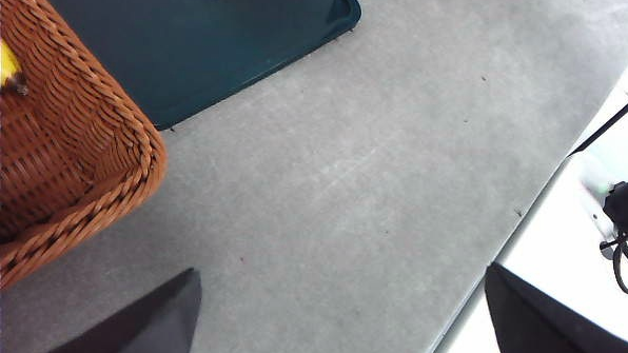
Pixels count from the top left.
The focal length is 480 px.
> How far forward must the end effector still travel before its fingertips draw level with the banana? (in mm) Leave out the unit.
179
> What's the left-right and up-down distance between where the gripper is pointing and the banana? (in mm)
left by 198, up by 18
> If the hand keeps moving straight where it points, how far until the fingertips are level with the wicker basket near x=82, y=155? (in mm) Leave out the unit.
186
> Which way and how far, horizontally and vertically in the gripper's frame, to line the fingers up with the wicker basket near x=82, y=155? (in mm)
left by 169, down by 32
